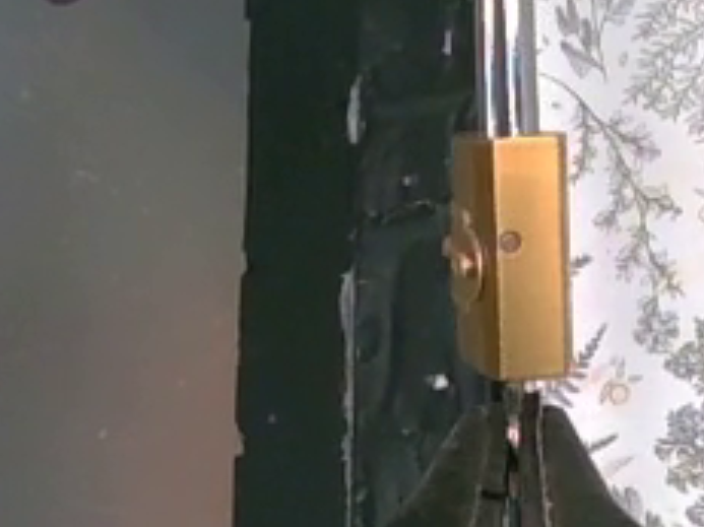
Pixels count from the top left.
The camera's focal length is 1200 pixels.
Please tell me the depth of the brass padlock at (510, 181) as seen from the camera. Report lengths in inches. It's roughly 5.0 inches from the lens.
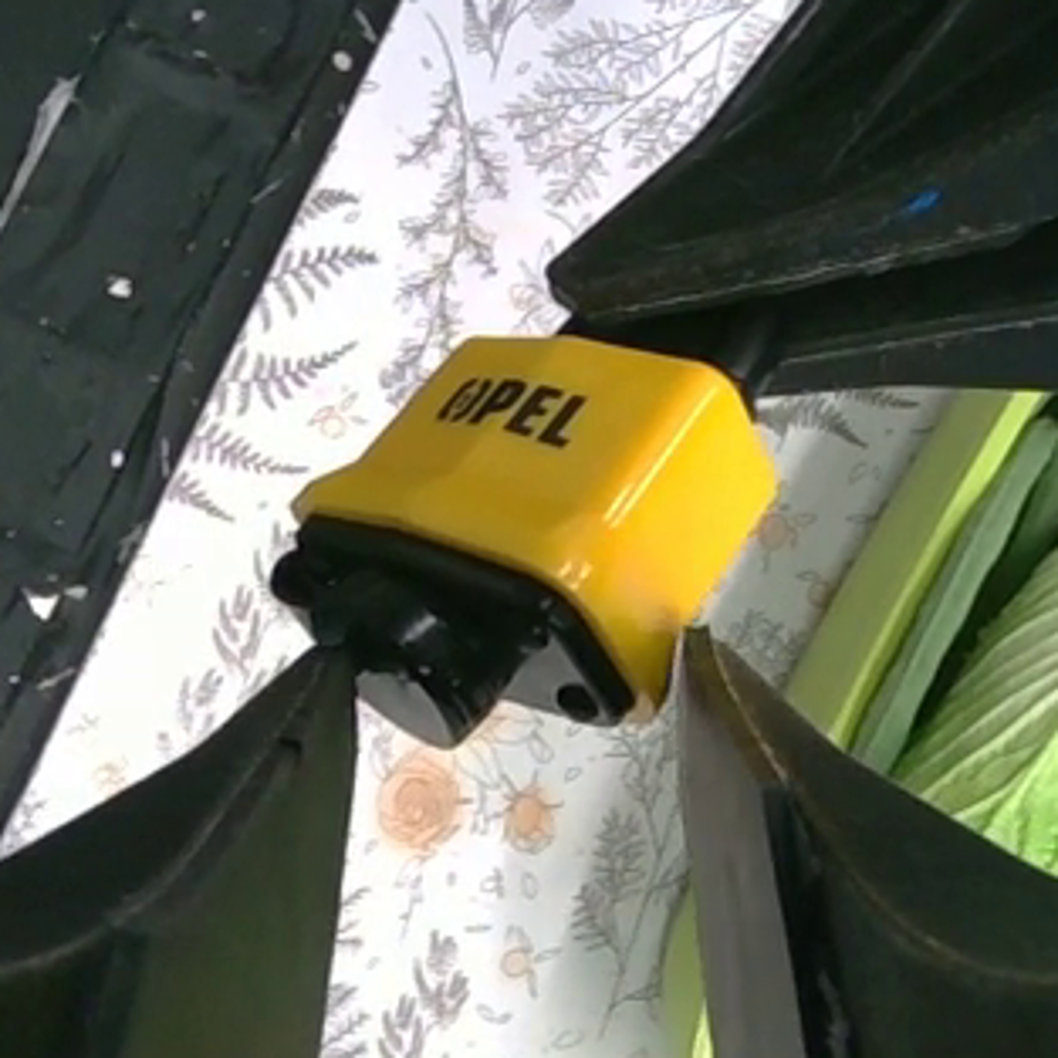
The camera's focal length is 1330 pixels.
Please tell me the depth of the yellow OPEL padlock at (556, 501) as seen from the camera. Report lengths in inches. It's roughly 5.4 inches from the lens.
